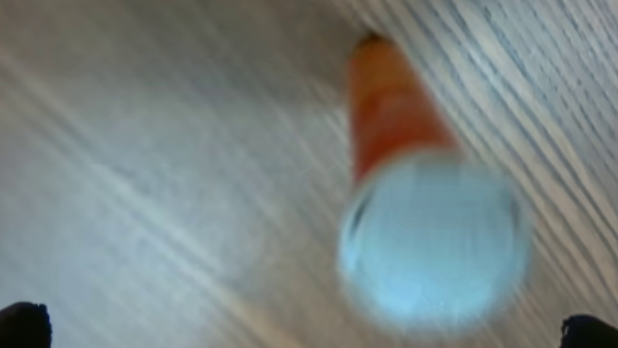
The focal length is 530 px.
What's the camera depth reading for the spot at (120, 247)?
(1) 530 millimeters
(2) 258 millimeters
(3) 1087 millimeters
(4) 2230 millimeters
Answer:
2
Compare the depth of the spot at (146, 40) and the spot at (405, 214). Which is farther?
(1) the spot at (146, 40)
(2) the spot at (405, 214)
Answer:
1
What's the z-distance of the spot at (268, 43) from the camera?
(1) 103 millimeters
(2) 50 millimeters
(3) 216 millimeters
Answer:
3
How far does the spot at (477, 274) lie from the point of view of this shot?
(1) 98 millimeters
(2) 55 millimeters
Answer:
1
